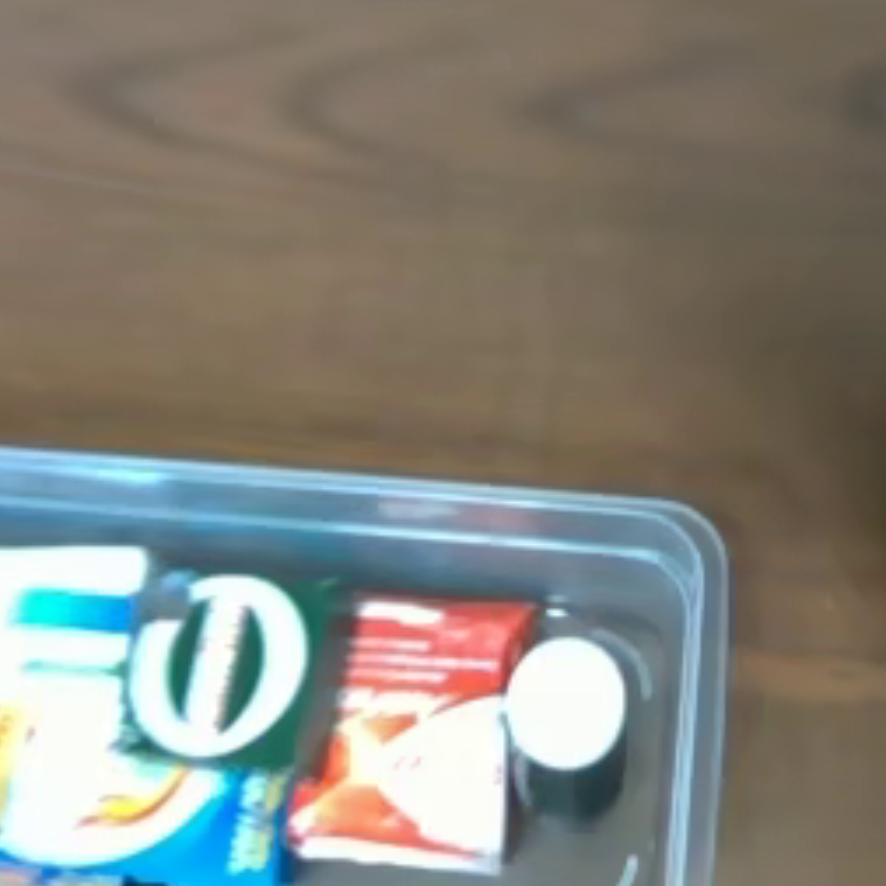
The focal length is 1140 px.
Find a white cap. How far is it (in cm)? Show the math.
Position in the image: (569, 684)
Opposite edges: (565, 639), (565, 768)
Size in pixels = 768 - 639 = 129 px
Real size ≈ 3.3 cm
Distance = focal length × real size / size in pixels = 1140 × 3.3 / 129 = 29.2 cm
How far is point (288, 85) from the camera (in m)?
0.490
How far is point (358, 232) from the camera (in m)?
0.467
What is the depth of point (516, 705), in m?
0.288
